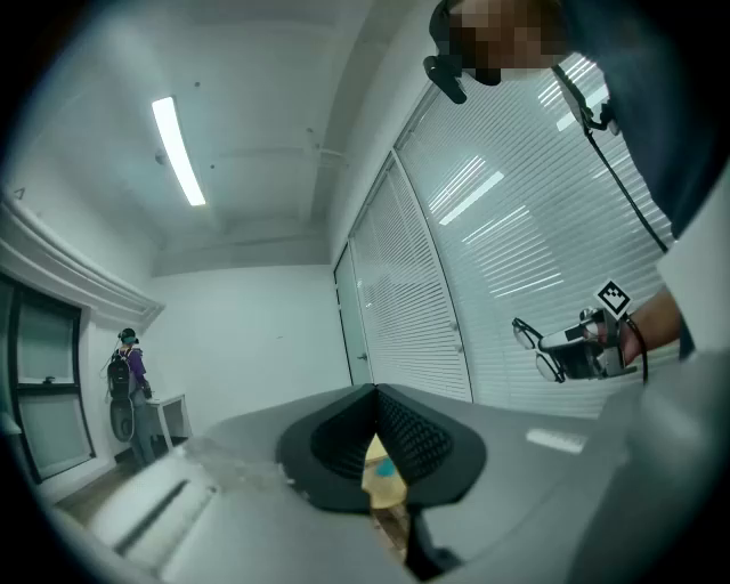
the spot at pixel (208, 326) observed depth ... 1.84 meters
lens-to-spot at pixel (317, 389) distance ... 2.15 meters
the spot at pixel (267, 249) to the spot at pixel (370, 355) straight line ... 2.35 meters
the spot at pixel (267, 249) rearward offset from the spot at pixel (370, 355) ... 0.97 meters
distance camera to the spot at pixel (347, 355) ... 2.42 meters
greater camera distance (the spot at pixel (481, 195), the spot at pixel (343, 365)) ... the spot at pixel (343, 365)
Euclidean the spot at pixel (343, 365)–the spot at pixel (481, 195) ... 2.45 meters
